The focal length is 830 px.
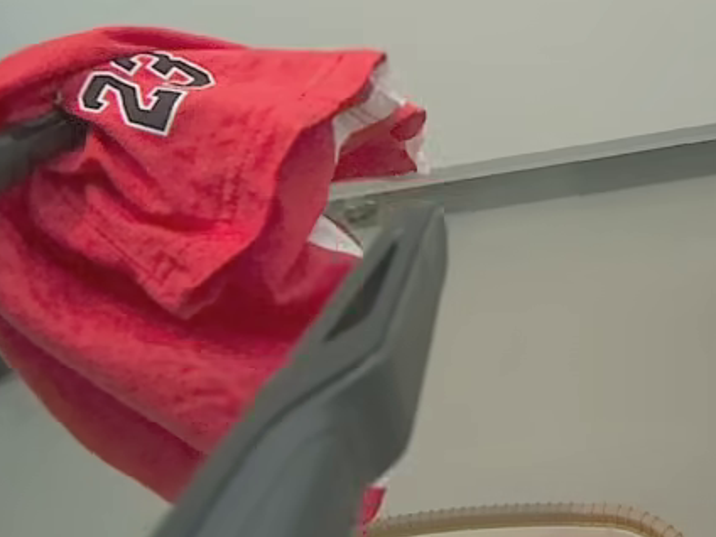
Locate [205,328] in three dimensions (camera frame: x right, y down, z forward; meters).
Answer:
(-0.048, 0.019, 0.297)

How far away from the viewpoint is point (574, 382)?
2.420ft

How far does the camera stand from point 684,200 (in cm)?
86.8

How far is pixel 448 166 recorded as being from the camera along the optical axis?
954 mm

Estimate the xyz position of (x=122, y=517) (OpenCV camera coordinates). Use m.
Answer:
(-0.202, 0.220, 0.848)

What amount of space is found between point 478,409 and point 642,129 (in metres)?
0.351

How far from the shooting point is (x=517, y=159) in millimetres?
924

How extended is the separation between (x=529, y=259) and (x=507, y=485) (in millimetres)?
284

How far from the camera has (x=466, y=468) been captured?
2.366ft

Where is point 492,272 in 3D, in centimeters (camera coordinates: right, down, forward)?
(14.4, 0.7, 90.3)

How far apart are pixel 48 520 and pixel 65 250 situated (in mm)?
652

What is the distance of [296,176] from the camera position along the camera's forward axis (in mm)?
284

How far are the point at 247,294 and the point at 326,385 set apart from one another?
208 mm

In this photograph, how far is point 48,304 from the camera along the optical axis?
298mm

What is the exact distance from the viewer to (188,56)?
301mm

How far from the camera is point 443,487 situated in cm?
71.5
